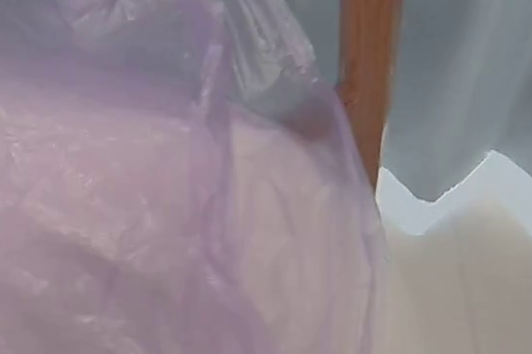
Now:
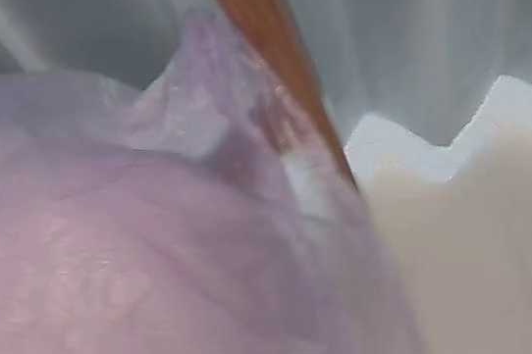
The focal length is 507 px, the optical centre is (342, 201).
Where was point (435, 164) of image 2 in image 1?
[412, 215]
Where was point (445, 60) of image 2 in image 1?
[459, 117]
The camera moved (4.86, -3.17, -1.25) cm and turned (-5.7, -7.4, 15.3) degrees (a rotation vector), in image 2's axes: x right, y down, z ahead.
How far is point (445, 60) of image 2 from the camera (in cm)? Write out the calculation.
In image 1: (459, 117)
Lens distortion: small
Corrected for the turn = (459, 117) rotated by (5.7, 7.4, -15.3) degrees = (498, 22)
Disparity in x = 498 - 445 = 53 px
Pixels from centre = 498 - 342 = 156 px
Depth = (focal length * move right - pixels from centre * move ahead) / disparity = (507 * 4.86 - 156 * (-1.25)) / 53 = (2464.02 - (-195)) / 53 = 2659.02 / 53 = 50.2 cm
